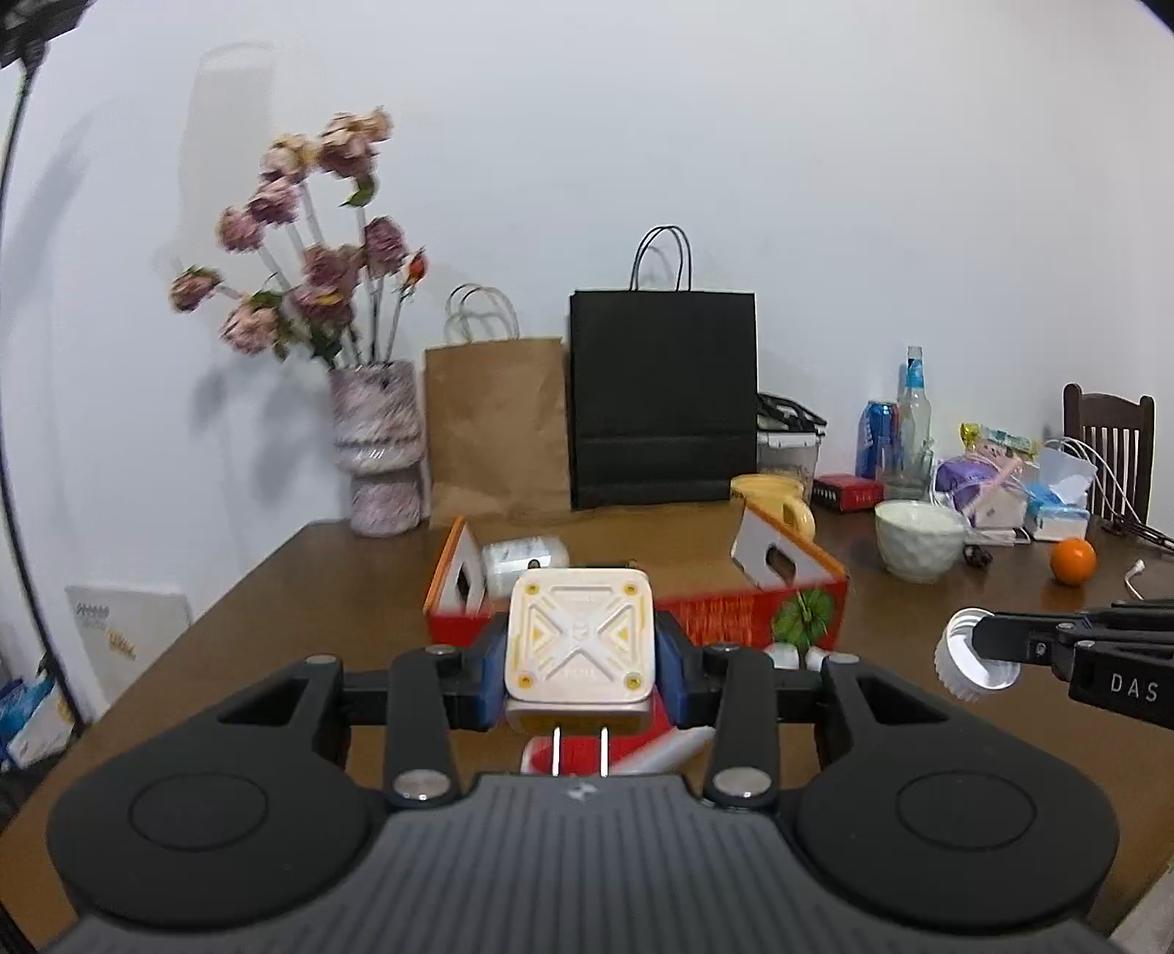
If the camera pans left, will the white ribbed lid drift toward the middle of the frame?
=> No.
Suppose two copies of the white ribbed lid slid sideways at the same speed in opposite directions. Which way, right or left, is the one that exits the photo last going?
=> Left.
